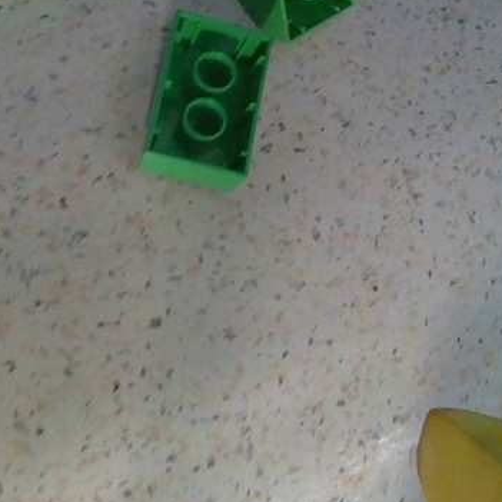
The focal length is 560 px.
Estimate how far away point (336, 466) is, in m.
0.179
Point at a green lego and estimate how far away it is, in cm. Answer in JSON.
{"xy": [213, 69], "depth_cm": 17.8}
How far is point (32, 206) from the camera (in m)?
0.177
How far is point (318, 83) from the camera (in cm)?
20.1
